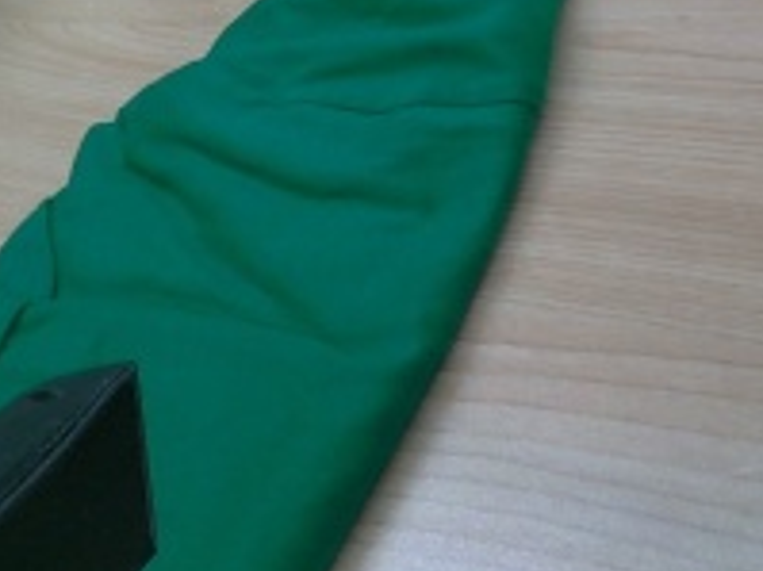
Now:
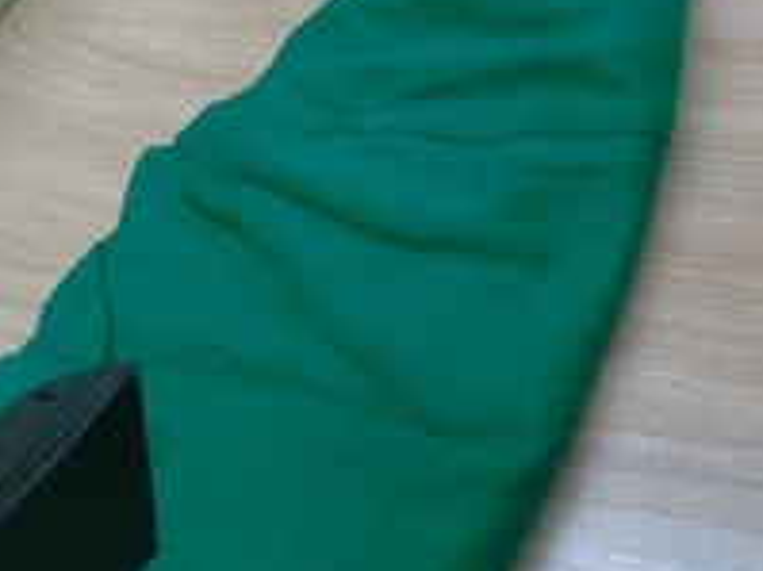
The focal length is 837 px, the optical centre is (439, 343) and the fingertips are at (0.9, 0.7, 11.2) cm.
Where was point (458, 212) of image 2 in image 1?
[358, 167]
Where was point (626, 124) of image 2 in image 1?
[501, 95]
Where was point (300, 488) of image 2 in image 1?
[217, 388]
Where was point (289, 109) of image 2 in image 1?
[219, 84]
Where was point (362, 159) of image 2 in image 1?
[279, 125]
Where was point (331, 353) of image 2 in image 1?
[248, 283]
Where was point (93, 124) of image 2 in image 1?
[44, 109]
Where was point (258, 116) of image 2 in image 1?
[192, 90]
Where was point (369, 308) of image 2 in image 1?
[281, 245]
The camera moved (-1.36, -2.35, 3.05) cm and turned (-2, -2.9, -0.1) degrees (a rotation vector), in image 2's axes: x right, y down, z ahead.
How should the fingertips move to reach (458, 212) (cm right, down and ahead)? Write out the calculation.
Match in image 1: (358, 167)
Lens distortion: small
Corrected for the turn = (358, 167) rotated by (2, 2.9, 0.1) degrees = (400, 137)
Shift in y = 137 - 212 = -75 px
Pixels from centre = 137 - 343 = -206 px
Depth = (focal length * move down - pixels from centre * move ahead) / shift = (837 * (-2.35) - (-206) * 3.05) / (-75) = (-1966.95 - (-628.3)) / (-75) = -1338.65 / (-75) = 17.8 cm
Right of the camera = (x - centre x) * depth / focal length = (458 - 439) * 17.8 / 837 = 0.4 cm
Down from the camera = (y - centre y) * depth / focal length = (212 - 343) * 17.8 / 837 = -2.8 cm
From the fingertips = (right, down, depth) - fingertips = (0.4, -2.8, 17.8) - (0.9, 0.7, 11.2) = (-0.5, -3.5, 6.6) cm
Between the fingers? no
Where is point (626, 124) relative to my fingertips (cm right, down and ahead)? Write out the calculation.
Match in image 1: (501, 95)
Lens distortion: small
Corrected for the turn = (501, 95) rotated by (2, 2.9, 0.1) degrees = (545, 62)
Shift in x = 545 - 626 = -81 px
Pixels from centre = 545 - 439 = 106 px
Depth = (focal length * move right - pixels from centre * move ahead) / shift = (837 * (-1.36) - 106 * 3.05) / (-81) = (-1138.32 - 323.3) / (-81) = -1461.62 / (-81) = 18.0 cm
Right of the camera = (x - centre x) * depth / focal length = (626 - 439) * 18.0 / 837 = 4.0 cm
Down from the camera = (y - centre y) * depth / focal length = (124 - 343) * 18.0 / 837 = -4.7 cm
From the fingertips = (right, down, depth) - fingertips = (4.0, -4.7, 18.0) - (0.9, 0.7, 11.2) = (3.1, -5.4, 6.8) cm
Between the fingers? no
